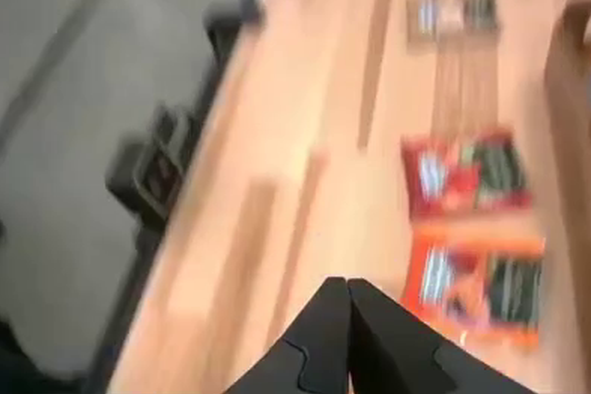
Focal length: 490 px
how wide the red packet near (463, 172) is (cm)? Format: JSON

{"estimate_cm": 7}

